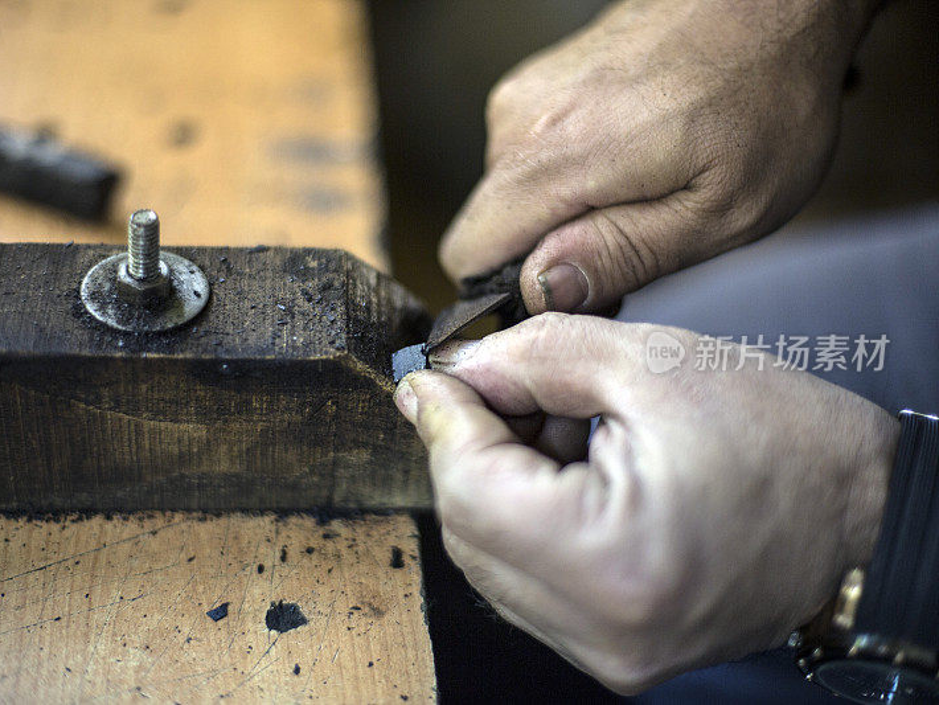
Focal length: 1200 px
- dist the metal washer at (143,315) to the dark stone fragment at (16,163)?
- 0.12 m
- How long is the metal washer at (143,315) physically?
- 0.03 m
- Of the metal washer at (143,315) and the dark stone fragment at (16,163), which sits deeper in the scene?
- the dark stone fragment
